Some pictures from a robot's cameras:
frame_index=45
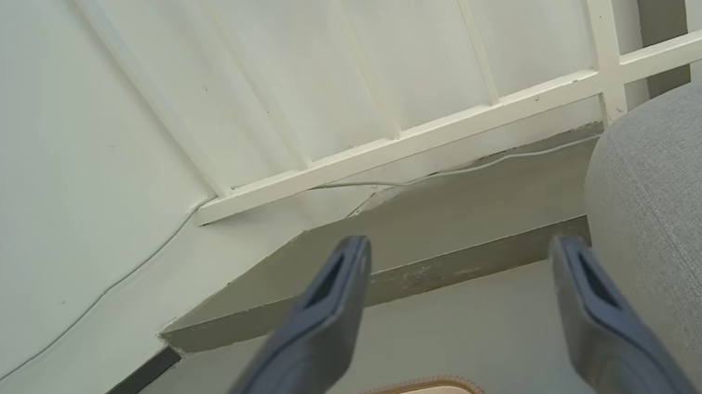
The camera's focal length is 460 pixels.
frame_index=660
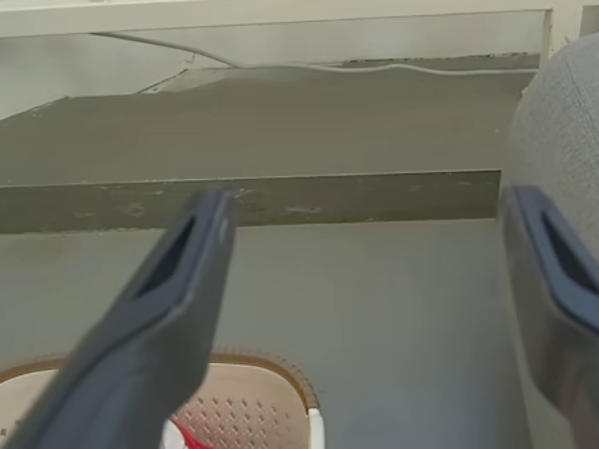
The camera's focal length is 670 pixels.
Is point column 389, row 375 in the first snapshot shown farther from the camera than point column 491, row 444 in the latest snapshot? Yep.
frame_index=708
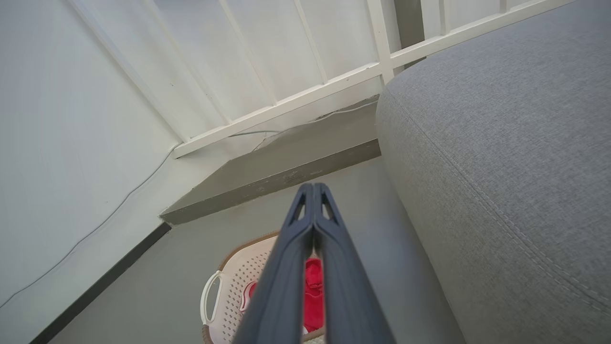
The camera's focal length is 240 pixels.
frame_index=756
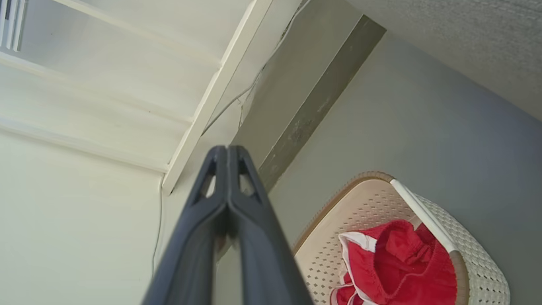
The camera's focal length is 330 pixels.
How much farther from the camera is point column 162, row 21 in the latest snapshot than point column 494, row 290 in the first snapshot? 7.6 inches.
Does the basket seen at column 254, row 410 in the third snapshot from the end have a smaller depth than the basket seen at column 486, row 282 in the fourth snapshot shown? Nope.
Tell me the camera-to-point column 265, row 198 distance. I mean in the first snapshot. Roughly 38.7 inches.
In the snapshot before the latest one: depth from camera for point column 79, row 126 Roughly 28.9 inches.
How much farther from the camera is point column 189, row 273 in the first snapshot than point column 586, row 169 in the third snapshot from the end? 26.0 inches.
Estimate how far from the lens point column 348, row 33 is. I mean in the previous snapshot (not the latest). Roughly 36.5 inches.
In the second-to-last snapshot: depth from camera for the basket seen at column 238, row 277 Roughly 22.0 inches.
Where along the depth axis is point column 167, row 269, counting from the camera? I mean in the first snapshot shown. Roughly 40.6 inches.
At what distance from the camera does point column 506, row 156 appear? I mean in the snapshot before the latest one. Roughly 8.8 inches.
